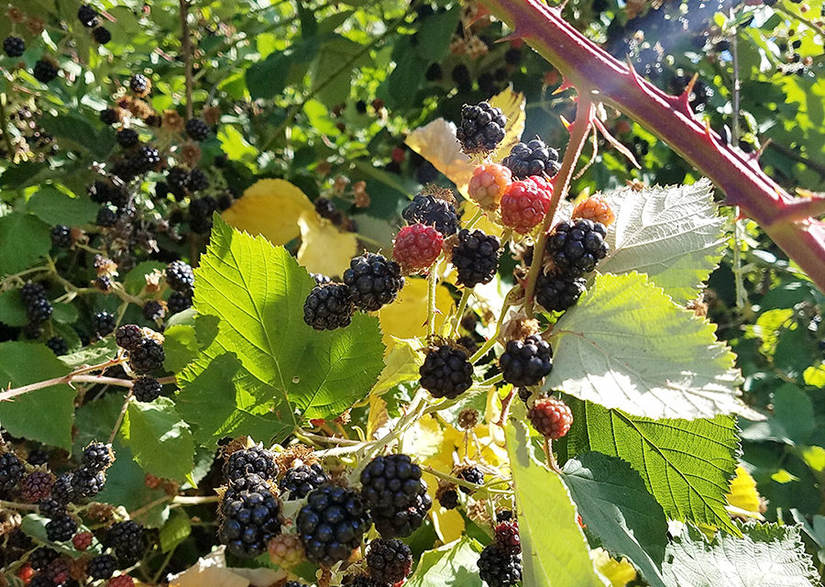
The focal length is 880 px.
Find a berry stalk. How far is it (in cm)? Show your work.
Location: (559, 192)
Edges: (528, 316), (588, 98)
Apparent span = sqrt((588 - 528)**2 + (316 - 98)**2) = 226 px
True span ~ 7.6 cm
Depth = focal length * true span / apparent span = 880 * 7.6 / 226 = 29.6 cm
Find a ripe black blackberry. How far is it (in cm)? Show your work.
Location: (395, 494)
Edges: (385, 457), (404, 536)
Apparent span = sqrt((404 - 385)**2 + (536 - 457)**2) = 81 px
True span ~ 2.8 cm
Depth = focal length * true span / apparent span = 880 * 2.8 / 81 = 30.4 cm
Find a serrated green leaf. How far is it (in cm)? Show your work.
Location: (280, 328)
Edges: (204, 255), (355, 400)
Apparent span = sqrt((355 - 204)**2 + (400 - 255)**2) = 209 px
True span ~ 9.3 cm
Depth = focal length * true span / apparent span = 880 * 9.3 / 209 = 39.2 cm
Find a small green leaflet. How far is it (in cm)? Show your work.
Location: (643, 353)
Edges: (557, 322), (759, 415)
Apparent span = sqrt((759 - 557)**2 + (415 - 322)**2) = 222 px
True span ~ 7.4 cm
Depth = focal length * true span / apparent span = 880 * 7.4 / 222 = 29.3 cm
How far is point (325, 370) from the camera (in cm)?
39.5
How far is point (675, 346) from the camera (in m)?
0.292
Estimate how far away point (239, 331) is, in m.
0.388
